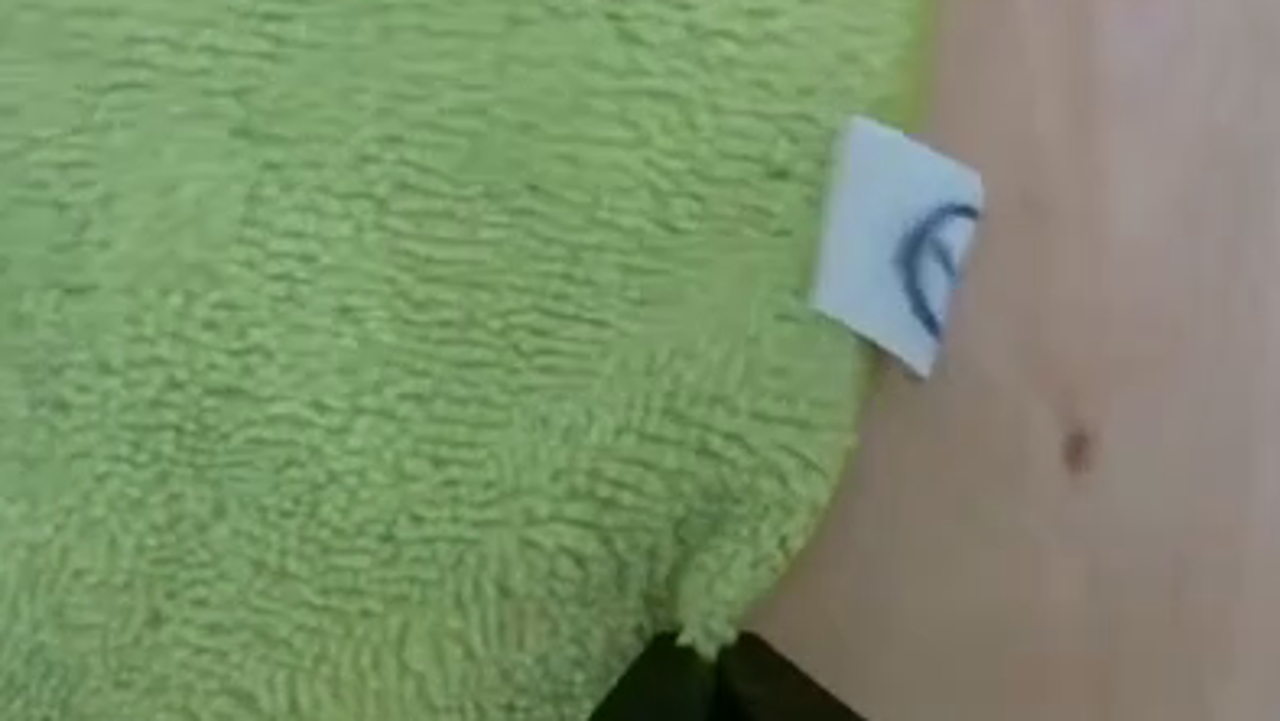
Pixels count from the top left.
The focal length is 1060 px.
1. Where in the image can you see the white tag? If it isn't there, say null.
(898, 241)
